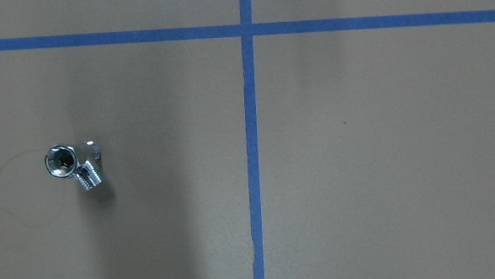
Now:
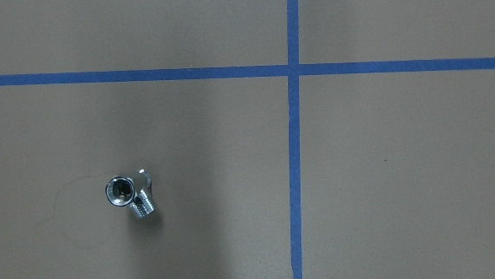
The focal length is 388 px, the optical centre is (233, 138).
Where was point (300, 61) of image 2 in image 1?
[253, 21]
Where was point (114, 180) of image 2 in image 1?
[54, 150]
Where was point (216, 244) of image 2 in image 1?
[172, 216]
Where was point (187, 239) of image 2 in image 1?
[141, 213]
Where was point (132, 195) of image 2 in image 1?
[74, 165]
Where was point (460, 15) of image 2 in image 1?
out of view
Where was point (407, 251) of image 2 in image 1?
[369, 217]
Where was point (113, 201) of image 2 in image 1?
[52, 172]
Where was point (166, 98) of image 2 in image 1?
[113, 64]
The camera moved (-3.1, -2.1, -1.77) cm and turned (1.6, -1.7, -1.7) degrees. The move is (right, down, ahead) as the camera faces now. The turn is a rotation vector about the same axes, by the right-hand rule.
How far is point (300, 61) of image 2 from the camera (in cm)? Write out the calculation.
Same point in image 1: (253, 21)
Lens distortion: small
With the camera's turn undone = (253, 21) rotated by (-1.6, 1.7, 1.7) degrees = (268, 33)
Shift in x = 268 - 300 = -32 px
Pixels from centre = 268 - 233 = 35 px
Depth = (focal length * move right - pixels from centre * move ahead) / shift = (388 * (-3.1) - 35 * (-1.77)) / (-32) = (-1202.8 - (-61.95)) / (-32) = -1140.85 / (-32) = 35.7 cm
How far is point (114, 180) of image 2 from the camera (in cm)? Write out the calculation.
Same point in image 1: (54, 150)
Lens distortion: small
With the camera's turn undone = (54, 150) rotated by (-1.6, 1.7, 1.7) degrees = (67, 156)
Shift in x = 67 - 114 = -47 px
Pixels from centre = 67 - 233 = -166 px
Depth = (focal length * move right - pixels from centre * move ahead) / shift = (388 * (-3.1) - (-166) * (-1.77)) / (-47) = (-1202.8 - 293.82) / (-47) = -1496.62 / (-47) = 31.8 cm
